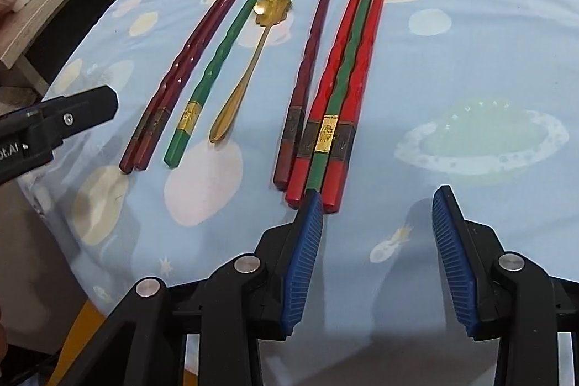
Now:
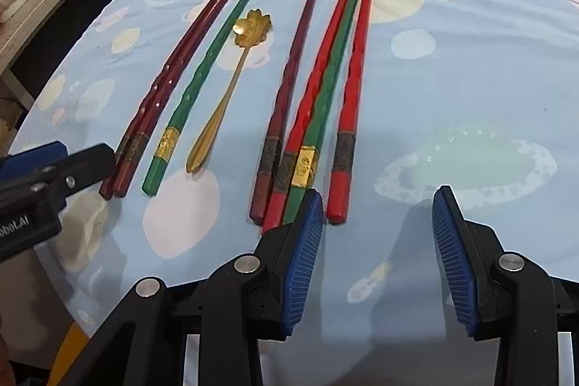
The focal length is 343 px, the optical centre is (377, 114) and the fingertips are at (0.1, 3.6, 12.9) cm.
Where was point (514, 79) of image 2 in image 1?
[527, 55]
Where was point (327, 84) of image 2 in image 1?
[348, 58]
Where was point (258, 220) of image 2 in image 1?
[282, 185]
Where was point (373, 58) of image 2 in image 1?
[392, 35]
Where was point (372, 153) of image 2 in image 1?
[392, 121]
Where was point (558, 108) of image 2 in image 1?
[568, 83]
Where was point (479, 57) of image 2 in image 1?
[493, 35]
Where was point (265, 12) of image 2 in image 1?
out of view
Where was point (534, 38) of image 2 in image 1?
[545, 18]
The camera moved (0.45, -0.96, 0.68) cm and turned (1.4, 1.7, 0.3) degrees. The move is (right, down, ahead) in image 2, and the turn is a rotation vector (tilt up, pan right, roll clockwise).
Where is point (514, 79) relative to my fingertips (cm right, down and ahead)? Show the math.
In image 1: (527, 55)
Lens distortion: too large to triangulate
Depth: about 16.2 cm
Right of the camera: about 6.9 cm
Down from the camera: about -1.8 cm
From the fingertips = (right, down, depth) - fingertips = (6.9, -1.8, 16.2) - (0.1, 3.6, 12.9) = (6.8, -5.4, 3.3) cm
Between the fingers? no
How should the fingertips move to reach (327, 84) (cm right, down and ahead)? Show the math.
In image 1: (348, 58)
Lens distortion: small
Corrected for the turn = (348, 58) rotated by (-1.4, -1.7, -0.3) degrees = (338, 67)
Parallax in y = 67 - 84 = -17 px
Pixels from centre = 67 - 114 = -47 px
Depth = (focal length * move down - pixels from centre * move ahead) / parallax = (343 * (-0.96) - (-47) * 0.68) / (-17) = (-329.28 - (-31.96)) / (-17) = -297.32 / (-17) = 17.5 cm
Right of the camera = (x - centre x) * depth / focal length = (327 - 377) * 17.5 / 343 = -2.6 cm
Down from the camera = (y - centre y) * depth / focal length = (84 - 114) * 17.5 / 343 = -1.5 cm
From the fingertips = (right, down, depth) - fingertips = (-2.6, -1.5, 17.5) - (0.1, 3.6, 12.9) = (-2.7, -5.1, 4.6) cm
Between the fingers? no
